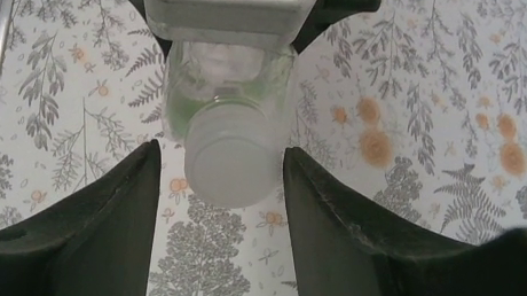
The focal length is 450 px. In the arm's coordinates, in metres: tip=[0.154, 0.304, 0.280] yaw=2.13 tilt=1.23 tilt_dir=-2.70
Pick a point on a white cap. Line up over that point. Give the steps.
White cap: pixel (233, 156)
Going straight down, the gripper lands at: (221, 156)
Error right in the image ≈ 0.003 m
Error up in the image ≈ -0.002 m
Image right, in the arm's axes = (cos(yaw), sin(yaw)) = (cos(2.13), sin(2.13)) = (-0.531, 0.848)
Image up, in the arm's axes = (-sin(yaw), cos(yaw)) = (-0.848, -0.531)
Move = error right × image right + error up × image up = 0.003 × (-0.531, 0.848) + (-0.002) × (-0.848, -0.531) = (0.000, 0.004) m
New position = tip + move = (0.154, 0.304) + (0.000, 0.004) = (0.154, 0.308) m
Distance to move = √(0.000² + 0.004²) = 0.004 m
Lined up already (within 0.02 m)? 0.004 < 0.02, so yes
